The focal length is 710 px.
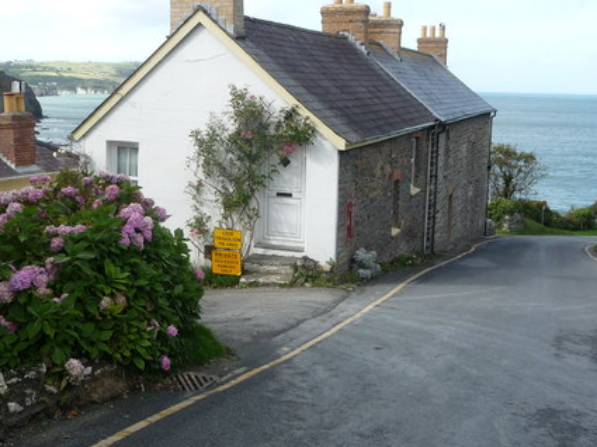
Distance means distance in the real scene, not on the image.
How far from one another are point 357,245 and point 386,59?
11.0 meters

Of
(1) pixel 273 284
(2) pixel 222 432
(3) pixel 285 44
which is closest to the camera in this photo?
(2) pixel 222 432

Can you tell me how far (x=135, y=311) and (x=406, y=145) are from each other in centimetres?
1399

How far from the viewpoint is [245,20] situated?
55.6 feet

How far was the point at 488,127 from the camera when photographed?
114 feet

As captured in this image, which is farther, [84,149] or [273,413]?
[84,149]

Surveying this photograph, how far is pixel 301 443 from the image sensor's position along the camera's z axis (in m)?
6.70

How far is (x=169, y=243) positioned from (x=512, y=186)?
48331 millimetres

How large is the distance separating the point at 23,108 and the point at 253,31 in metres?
7.54

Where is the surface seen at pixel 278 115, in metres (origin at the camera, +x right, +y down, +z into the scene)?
(-0.43, -2.36, 15.45)

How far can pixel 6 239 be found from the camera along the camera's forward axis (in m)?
7.05

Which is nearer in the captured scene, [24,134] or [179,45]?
[179,45]

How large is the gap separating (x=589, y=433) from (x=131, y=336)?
4763 millimetres

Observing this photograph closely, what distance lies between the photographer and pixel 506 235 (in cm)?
4208

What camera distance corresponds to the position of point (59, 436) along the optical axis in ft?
20.4

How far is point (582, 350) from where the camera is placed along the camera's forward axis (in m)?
11.2

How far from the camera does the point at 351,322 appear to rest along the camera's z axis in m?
11.9

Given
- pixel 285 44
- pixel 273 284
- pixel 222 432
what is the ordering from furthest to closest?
pixel 285 44
pixel 273 284
pixel 222 432

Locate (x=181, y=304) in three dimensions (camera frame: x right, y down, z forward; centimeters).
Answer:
(-135, 93, 814)

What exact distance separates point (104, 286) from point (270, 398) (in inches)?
86.3

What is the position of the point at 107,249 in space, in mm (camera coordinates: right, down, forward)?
(-1961, 268, 7164)

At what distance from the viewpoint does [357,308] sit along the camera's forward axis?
43.4 feet

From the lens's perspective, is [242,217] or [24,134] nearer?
[242,217]
